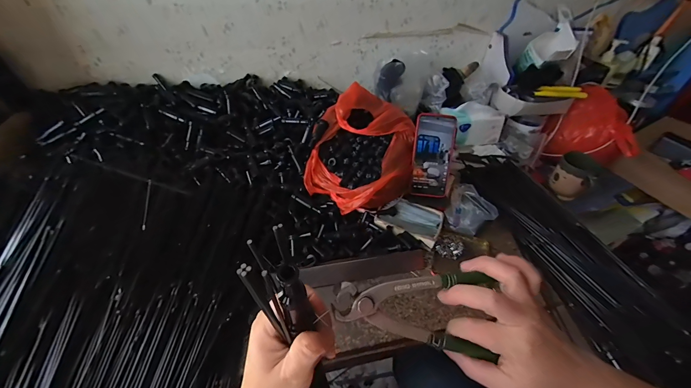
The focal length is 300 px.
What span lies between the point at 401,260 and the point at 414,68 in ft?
1.656

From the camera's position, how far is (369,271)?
545 millimetres

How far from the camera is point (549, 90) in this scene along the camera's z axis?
788 millimetres

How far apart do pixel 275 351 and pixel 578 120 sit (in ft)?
3.381

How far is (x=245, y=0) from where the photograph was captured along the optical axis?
678 mm

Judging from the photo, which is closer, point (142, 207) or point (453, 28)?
point (142, 207)

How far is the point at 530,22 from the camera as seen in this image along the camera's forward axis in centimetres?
87.2

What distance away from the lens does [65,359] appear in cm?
36.8

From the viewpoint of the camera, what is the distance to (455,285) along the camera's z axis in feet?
0.847

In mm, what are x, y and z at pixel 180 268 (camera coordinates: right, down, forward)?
(-256, 116, 465)

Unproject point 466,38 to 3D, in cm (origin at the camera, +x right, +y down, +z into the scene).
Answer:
(34.7, -44.3, 85.6)

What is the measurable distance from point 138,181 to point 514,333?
22.17 inches

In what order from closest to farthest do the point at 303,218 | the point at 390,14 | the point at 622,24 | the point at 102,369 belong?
the point at 102,369, the point at 303,218, the point at 390,14, the point at 622,24

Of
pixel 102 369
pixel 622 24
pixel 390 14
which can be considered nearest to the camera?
pixel 102 369

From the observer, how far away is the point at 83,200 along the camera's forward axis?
0.452m

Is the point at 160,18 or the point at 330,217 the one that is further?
the point at 160,18

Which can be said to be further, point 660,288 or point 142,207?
point 660,288

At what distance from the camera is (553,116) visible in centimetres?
81.7

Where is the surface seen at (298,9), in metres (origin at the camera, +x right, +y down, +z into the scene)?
(-0.113, -0.441, 0.717)

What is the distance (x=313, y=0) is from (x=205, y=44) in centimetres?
28.0

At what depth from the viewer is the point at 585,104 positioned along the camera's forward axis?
82.9cm

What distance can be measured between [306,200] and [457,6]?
26.37 inches

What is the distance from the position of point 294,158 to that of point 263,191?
9.5cm
